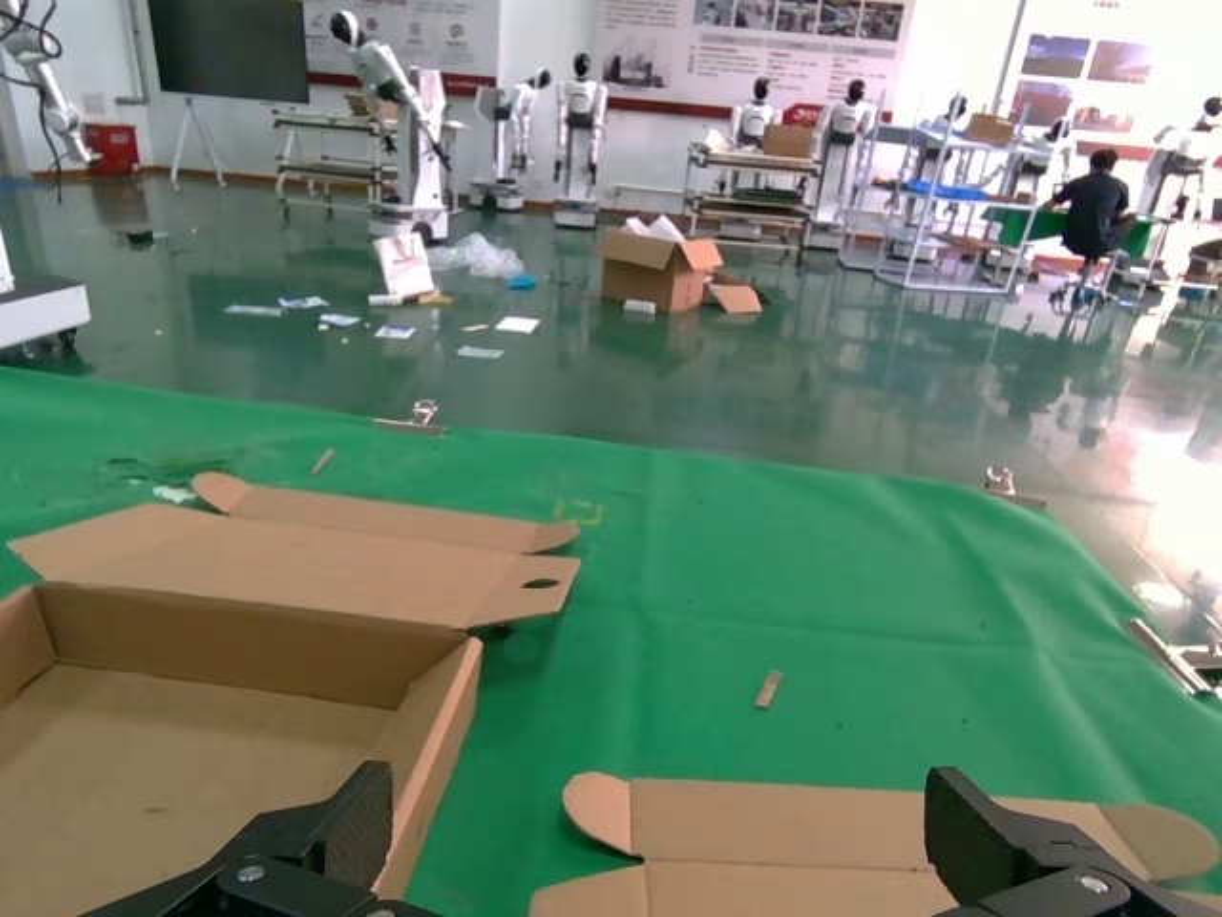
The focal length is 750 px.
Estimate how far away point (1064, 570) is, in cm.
59.1
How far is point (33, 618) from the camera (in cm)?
39.3
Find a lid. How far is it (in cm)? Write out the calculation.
Position in the image: (235, 497)
Opposite edges: (196, 490), (568, 542)
Size in the image = √((568 − 196)² + (542 − 490)²) = 376 px
Physical size ≈ 29.2 cm
Distance from the camera = focal length × physical size / size in the image = 750 × 29.2 / 376 = 58.2 cm
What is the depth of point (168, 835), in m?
0.323
